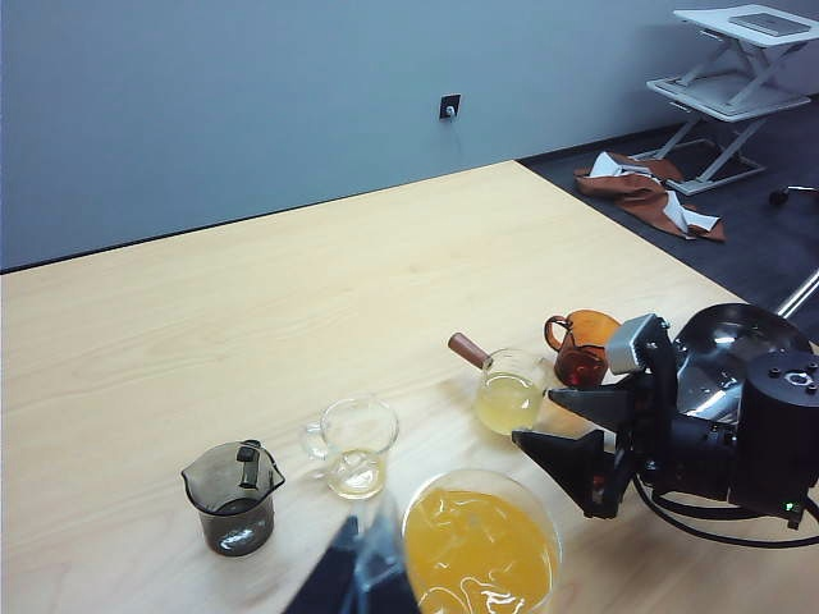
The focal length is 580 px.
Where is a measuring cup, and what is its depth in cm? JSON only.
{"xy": [353, 434], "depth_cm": 51.5}
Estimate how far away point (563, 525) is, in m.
0.466
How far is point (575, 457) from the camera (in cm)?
43.4
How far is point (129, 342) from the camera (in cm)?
57.4
